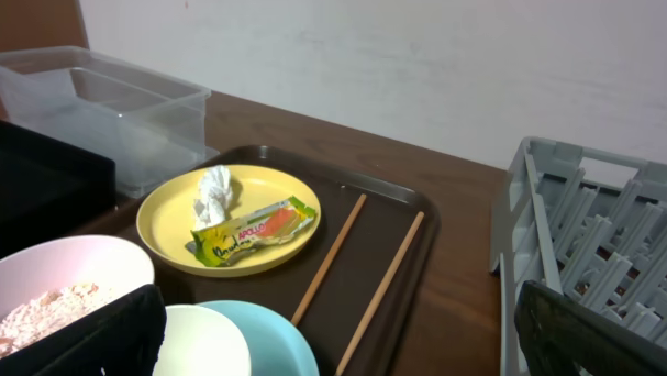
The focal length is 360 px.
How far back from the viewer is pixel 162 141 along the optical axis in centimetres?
41.8

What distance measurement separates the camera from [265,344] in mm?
214

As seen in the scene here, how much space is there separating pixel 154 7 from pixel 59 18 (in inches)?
11.00

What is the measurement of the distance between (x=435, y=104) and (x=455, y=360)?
0.41 m

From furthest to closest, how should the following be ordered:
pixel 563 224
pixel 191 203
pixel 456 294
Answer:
pixel 563 224 → pixel 191 203 → pixel 456 294

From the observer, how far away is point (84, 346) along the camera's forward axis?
0.07m

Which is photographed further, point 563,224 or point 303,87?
point 303,87

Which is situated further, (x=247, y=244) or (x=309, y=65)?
(x=309, y=65)

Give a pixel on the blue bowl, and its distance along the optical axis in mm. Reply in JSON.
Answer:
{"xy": [280, 345], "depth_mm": 214}

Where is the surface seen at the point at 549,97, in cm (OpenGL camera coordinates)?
(30.7, 12.8, -50.0)

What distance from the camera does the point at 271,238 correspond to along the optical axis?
35.5 centimetres

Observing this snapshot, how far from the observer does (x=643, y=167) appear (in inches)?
15.61

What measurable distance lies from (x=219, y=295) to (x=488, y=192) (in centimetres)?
38.4

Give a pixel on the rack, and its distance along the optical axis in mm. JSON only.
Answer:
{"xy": [600, 230], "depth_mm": 306}

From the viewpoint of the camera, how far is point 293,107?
692 mm

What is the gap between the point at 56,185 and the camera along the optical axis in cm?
41.0

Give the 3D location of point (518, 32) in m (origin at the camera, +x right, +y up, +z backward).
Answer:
(0.255, 0.214, -0.486)

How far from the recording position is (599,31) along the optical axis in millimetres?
448

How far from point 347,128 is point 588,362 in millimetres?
605
